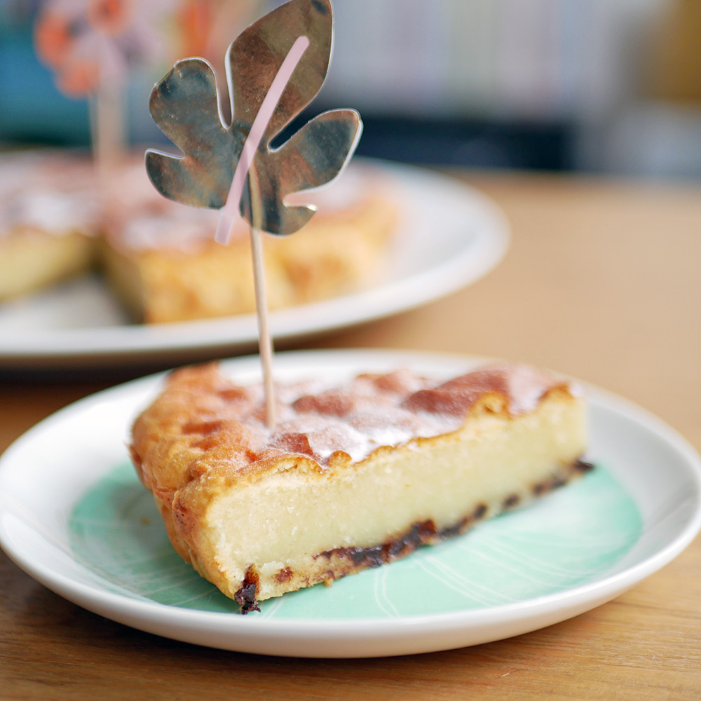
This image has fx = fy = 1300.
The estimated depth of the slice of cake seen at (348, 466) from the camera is 29.3 cm.
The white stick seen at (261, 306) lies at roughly 31.5 cm from the camera.
